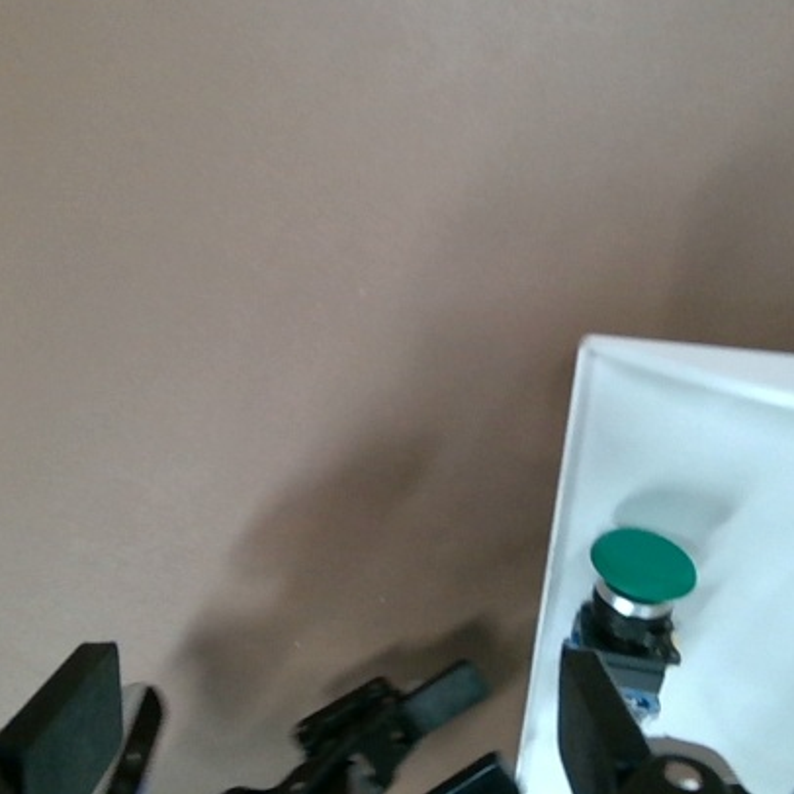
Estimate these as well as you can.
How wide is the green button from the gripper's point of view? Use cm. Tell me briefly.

About 3.7 centimetres.

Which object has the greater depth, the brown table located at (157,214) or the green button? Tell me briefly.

The brown table is farther.

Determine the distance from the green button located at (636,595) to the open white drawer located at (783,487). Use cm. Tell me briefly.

Straight line: 6.4 centimetres.

